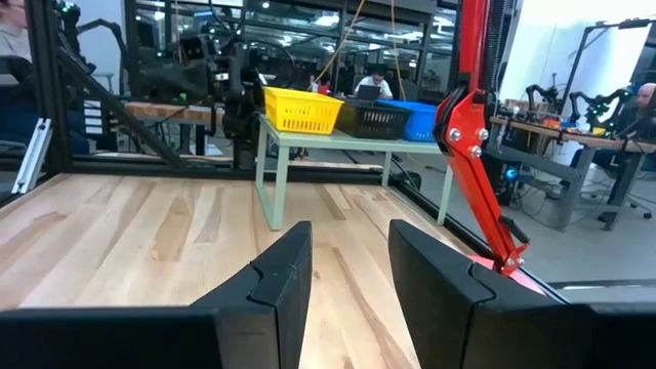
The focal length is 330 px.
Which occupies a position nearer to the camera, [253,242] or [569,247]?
[253,242]

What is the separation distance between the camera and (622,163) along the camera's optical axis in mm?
2915

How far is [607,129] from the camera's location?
282.6 cm

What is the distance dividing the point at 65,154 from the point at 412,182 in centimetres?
73.8

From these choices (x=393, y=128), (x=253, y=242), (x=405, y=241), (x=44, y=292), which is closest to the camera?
(x=405, y=241)

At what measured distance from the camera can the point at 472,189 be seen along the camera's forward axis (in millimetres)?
285

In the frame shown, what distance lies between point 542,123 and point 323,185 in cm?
334.4

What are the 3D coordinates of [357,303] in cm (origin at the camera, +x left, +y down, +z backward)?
(-3.5, 14.0, -39.0)

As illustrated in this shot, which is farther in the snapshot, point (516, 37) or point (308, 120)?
point (516, 37)

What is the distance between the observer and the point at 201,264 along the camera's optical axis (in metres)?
0.426

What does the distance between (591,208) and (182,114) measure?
335.9cm

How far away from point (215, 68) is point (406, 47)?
4.674 m

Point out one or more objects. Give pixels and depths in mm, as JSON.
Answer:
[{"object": "stand", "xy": [338, 139], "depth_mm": 525}]

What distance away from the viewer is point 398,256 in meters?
0.099

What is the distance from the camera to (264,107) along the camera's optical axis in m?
0.703

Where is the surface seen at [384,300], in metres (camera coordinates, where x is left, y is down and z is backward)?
(-0.069, 0.141, -0.402)

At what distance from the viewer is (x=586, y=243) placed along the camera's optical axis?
2.715 m

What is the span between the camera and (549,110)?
3424mm
